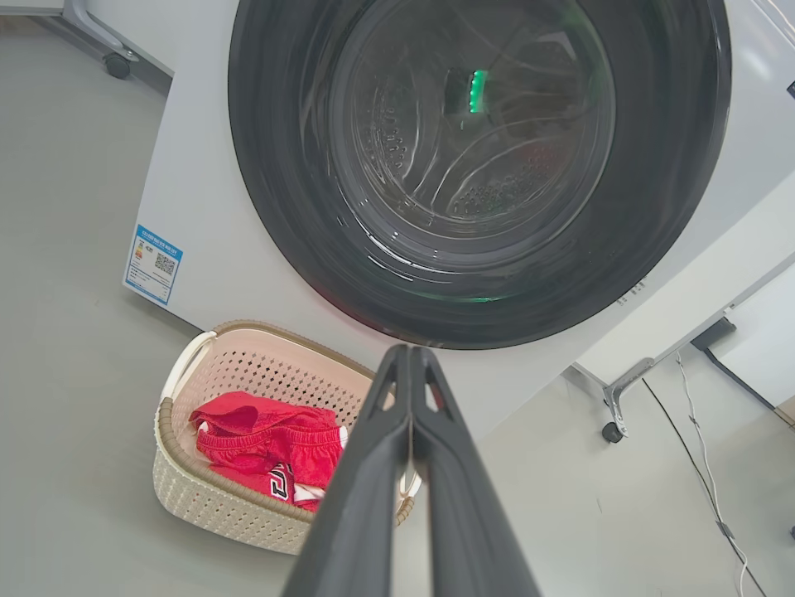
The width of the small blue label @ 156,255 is 65 millimetres.
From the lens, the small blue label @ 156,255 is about 527 millimetres away.
